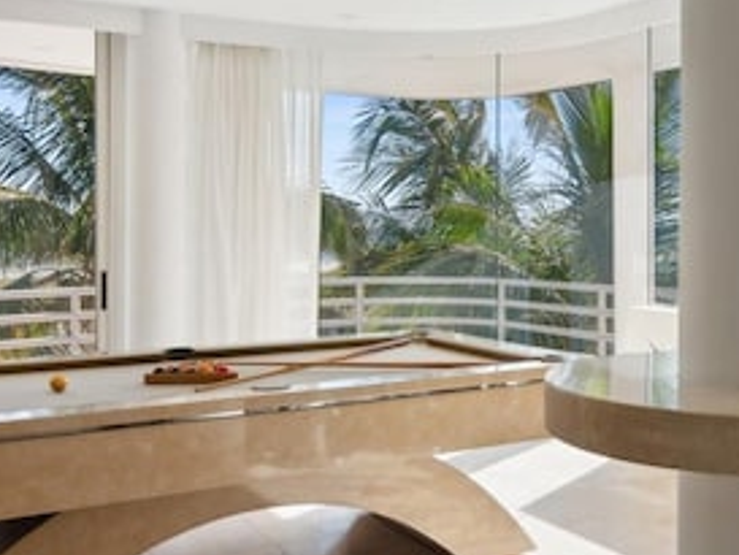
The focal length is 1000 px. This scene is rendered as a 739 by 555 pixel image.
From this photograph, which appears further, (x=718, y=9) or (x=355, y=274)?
(x=355, y=274)

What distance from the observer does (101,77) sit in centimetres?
646

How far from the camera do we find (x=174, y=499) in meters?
3.45

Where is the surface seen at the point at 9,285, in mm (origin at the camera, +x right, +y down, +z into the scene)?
(-2320, 36, 7226)

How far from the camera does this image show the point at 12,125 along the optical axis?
7202 mm

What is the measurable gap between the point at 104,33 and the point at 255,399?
12.9 feet

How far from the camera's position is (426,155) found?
7968 millimetres

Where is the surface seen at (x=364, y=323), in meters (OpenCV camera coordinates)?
(-0.01, 0.35, 8.03)

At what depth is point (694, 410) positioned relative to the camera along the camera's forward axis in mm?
1366

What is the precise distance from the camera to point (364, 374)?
146 inches

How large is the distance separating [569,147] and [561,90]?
412 mm

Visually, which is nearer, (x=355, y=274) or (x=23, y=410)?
(x=23, y=410)

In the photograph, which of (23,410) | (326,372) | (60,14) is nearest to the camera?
(23,410)

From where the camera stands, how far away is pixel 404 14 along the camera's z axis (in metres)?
6.20

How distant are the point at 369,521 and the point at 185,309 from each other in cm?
243

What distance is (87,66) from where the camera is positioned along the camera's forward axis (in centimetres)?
717

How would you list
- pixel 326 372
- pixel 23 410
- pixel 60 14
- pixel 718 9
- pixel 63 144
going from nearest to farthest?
pixel 718 9 < pixel 23 410 < pixel 326 372 < pixel 60 14 < pixel 63 144

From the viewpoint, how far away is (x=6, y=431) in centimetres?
296

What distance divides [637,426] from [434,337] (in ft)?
10.8

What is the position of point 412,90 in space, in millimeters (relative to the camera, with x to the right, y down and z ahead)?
(347, -1449, 7757)

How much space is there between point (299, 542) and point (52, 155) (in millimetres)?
3942

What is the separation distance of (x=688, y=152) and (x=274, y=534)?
3305mm

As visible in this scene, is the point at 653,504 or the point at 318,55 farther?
the point at 318,55
